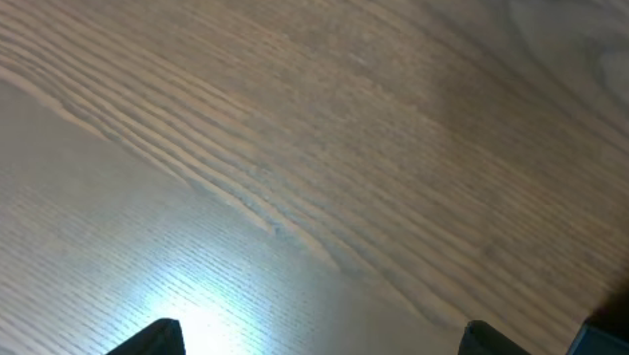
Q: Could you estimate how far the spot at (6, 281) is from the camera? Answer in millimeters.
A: about 354 mm
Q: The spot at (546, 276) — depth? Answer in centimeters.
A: about 33.9 cm
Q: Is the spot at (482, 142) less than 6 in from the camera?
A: no
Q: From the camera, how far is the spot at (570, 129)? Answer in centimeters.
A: about 34.3 cm
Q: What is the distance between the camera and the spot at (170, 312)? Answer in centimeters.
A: about 34.8 cm
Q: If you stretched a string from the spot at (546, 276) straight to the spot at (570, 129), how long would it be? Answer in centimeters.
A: about 11.9 cm
